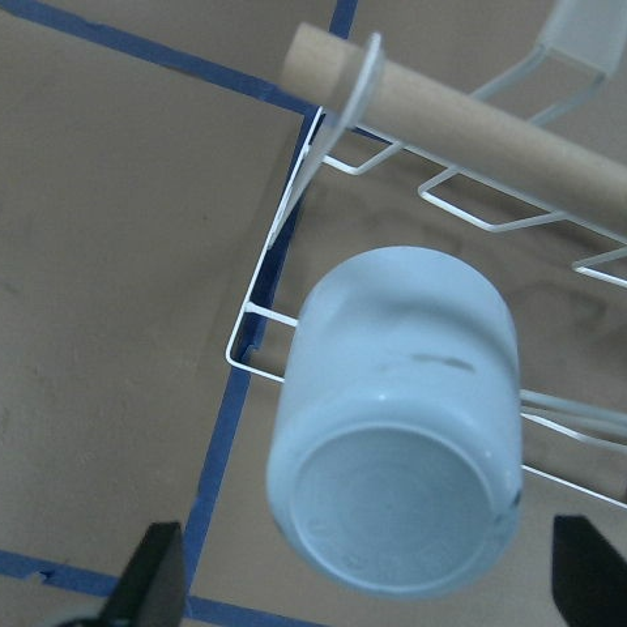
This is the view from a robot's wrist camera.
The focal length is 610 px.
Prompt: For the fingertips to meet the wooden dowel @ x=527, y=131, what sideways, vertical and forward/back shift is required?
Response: 2.9 cm right, 9.8 cm up and 2.9 cm back from the fingertips.

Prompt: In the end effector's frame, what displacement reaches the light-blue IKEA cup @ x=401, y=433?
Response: Should be 0.6 cm right, 3.6 cm up and 3.0 cm back.

